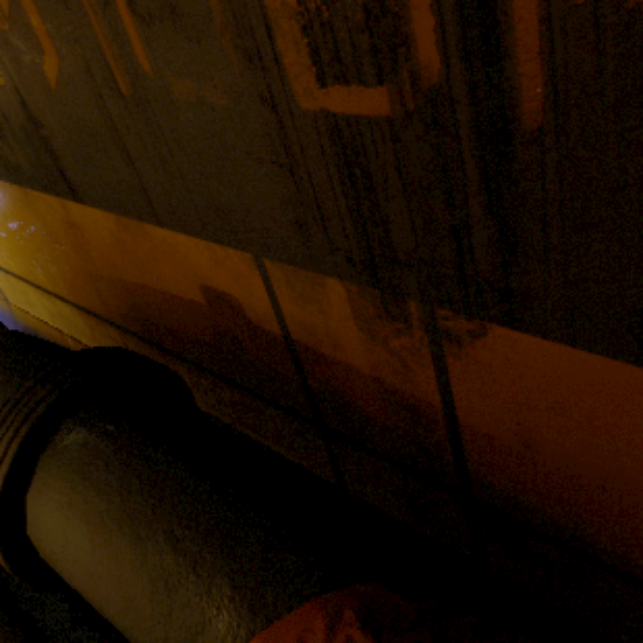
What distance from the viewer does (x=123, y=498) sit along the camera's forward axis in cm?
219

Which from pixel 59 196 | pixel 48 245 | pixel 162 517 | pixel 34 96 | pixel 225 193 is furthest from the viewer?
pixel 48 245

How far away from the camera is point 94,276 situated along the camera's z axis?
3.99 meters

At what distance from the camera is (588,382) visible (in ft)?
6.39

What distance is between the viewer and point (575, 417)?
208 cm

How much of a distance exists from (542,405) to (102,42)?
6.44 feet

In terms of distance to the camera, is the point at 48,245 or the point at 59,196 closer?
the point at 59,196

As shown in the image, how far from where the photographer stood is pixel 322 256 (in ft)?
7.66

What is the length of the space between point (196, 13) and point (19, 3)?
1.08 metres

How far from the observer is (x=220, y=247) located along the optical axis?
2754 mm

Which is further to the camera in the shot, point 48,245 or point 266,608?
point 48,245

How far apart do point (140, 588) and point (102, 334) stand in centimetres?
285

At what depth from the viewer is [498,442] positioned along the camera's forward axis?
2.42 m

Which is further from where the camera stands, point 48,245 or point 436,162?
point 48,245

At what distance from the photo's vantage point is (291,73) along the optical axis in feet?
6.01

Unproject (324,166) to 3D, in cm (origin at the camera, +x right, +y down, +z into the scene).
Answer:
(0, -48, 201)

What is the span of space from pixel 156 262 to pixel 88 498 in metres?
1.36

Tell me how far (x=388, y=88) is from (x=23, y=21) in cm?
179

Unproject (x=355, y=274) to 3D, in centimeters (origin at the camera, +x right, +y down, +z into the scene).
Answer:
(11, -17, 229)

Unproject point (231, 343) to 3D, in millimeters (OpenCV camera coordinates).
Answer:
(-466, 94, 3320)

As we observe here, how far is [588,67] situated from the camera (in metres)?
1.33

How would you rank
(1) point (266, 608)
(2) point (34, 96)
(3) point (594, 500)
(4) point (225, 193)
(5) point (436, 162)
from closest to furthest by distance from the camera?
(5) point (436, 162)
(1) point (266, 608)
(3) point (594, 500)
(4) point (225, 193)
(2) point (34, 96)

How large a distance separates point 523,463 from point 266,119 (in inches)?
57.4
